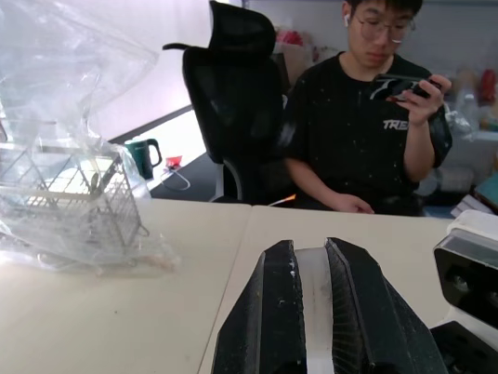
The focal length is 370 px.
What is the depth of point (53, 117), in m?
0.362
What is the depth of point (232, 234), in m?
0.587
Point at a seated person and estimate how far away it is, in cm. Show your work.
Location: (366, 120)
Endpoints: (287, 104), (444, 108)
Size in pixels = √((444 − 287)² + (108 − 104)²) = 157 px
True size ≈ 45.3 cm
Distance from the camera = focal length × true size / size in pixels = 370 × 45.3 / 157 = 106.8 cm
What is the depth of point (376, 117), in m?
1.030
